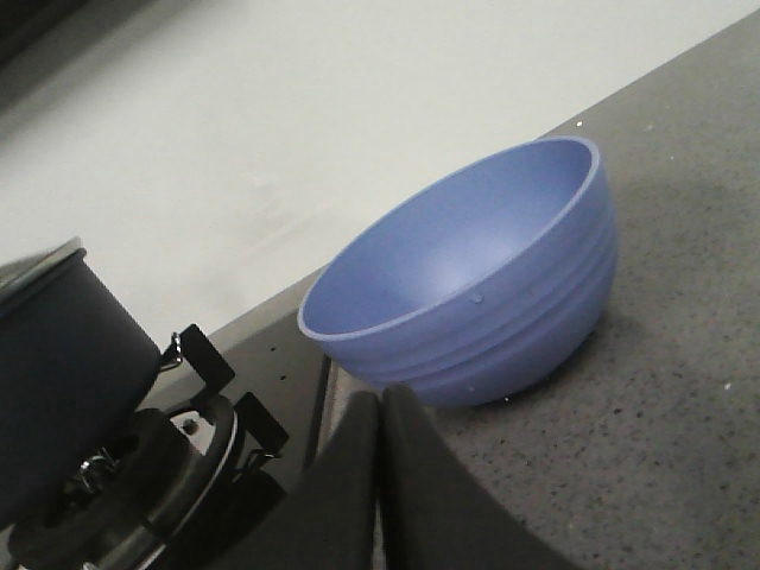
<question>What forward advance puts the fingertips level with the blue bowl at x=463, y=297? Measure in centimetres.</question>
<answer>7.7cm</answer>
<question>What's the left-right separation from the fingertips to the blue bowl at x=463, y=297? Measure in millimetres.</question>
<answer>26mm right</answer>
